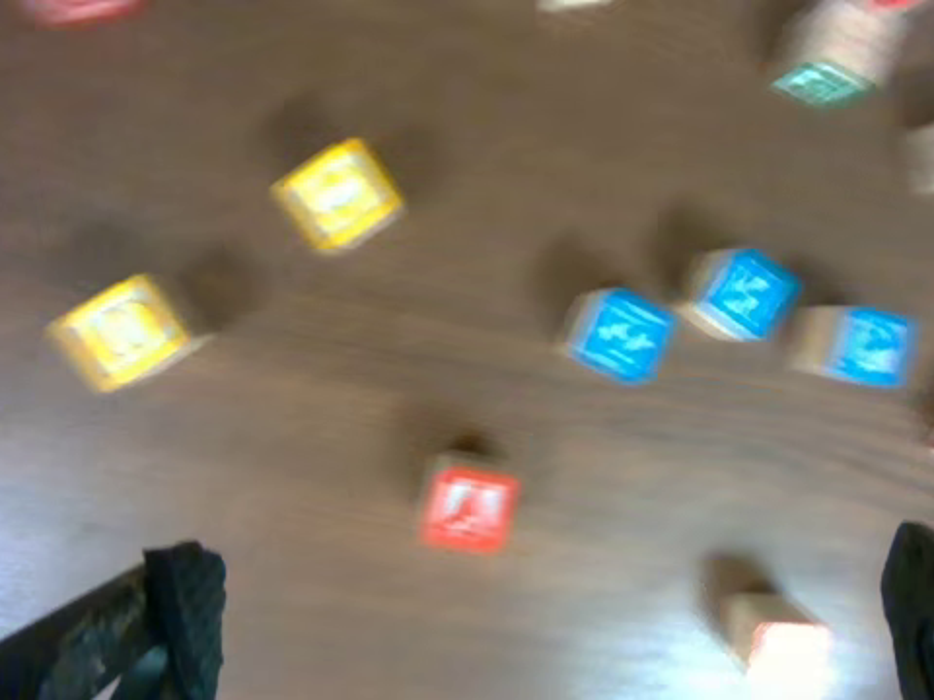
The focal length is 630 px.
Describe the move, relative to the hand, that would put the fingertips at the block at pixel (341,201).
(A) 0.072 m right, 0.018 m up, 0.167 m forward
(B) 0.072 m left, 0.018 m up, 0.167 m forward
B

Along the viewing direction, how far away is the cube at pixel (125,337)?
(A) 0.345 m
(B) 0.229 m
(C) 0.521 m
(D) 0.787 m
B

Is the cube at pixel (125,337) to your left, gripper-wise?
(A) No
(B) Yes
B

